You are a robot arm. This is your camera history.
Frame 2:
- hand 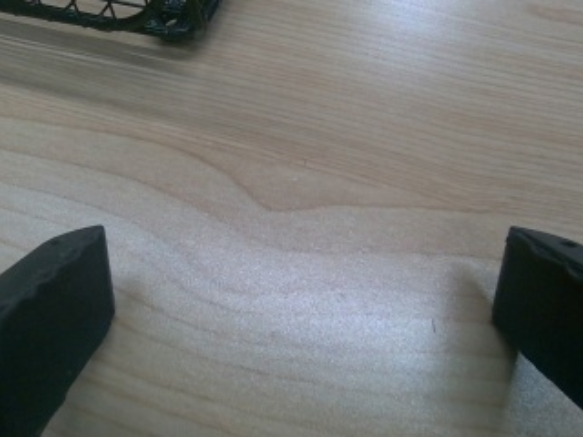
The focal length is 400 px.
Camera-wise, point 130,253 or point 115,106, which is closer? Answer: point 130,253
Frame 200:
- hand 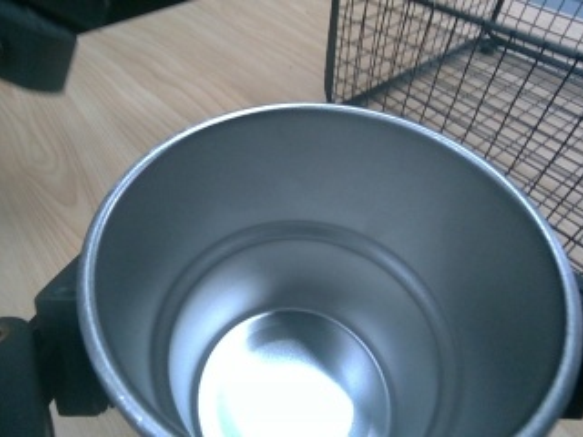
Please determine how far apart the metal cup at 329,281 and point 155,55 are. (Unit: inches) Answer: roughly 13.1 in
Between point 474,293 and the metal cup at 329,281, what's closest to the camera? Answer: point 474,293
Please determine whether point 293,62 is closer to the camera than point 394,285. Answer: nope
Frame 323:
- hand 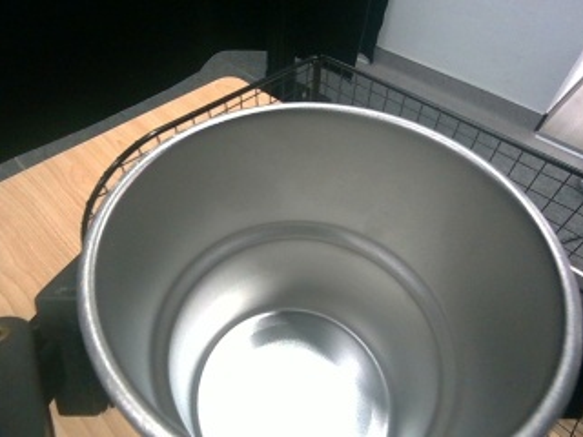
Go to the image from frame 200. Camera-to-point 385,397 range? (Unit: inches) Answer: roughly 3.9 in
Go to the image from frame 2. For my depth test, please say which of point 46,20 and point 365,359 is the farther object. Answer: point 46,20
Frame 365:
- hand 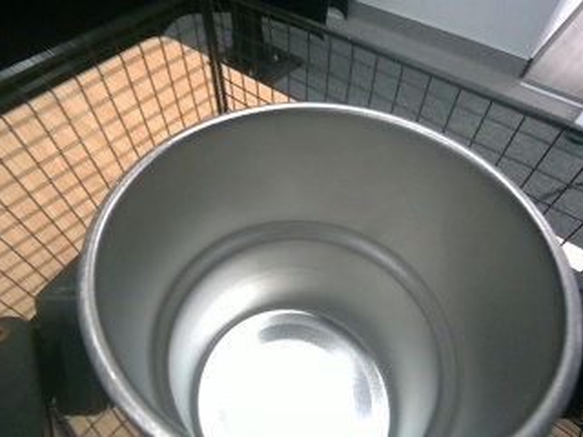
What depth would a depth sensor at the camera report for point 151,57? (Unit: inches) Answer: roughly 18.7 in
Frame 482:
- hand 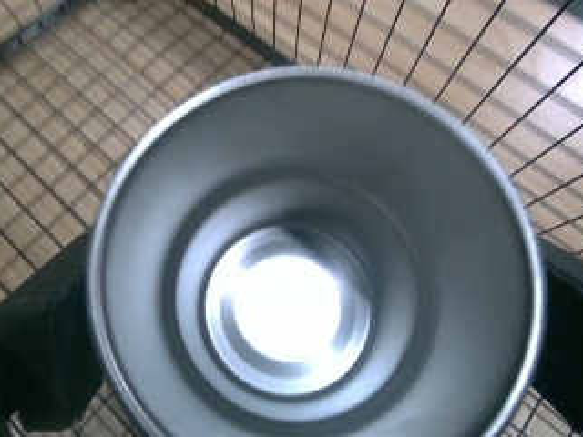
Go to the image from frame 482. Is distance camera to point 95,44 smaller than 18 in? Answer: yep
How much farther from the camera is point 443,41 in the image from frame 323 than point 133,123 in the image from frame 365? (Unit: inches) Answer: 52.2 in
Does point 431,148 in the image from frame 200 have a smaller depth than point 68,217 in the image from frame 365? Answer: yep
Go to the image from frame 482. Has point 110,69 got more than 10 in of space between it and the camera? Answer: nope
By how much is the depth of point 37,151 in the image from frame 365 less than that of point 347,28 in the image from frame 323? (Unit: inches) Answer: 43.9 in
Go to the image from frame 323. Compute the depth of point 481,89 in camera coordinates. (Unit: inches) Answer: roughly 67.4 in
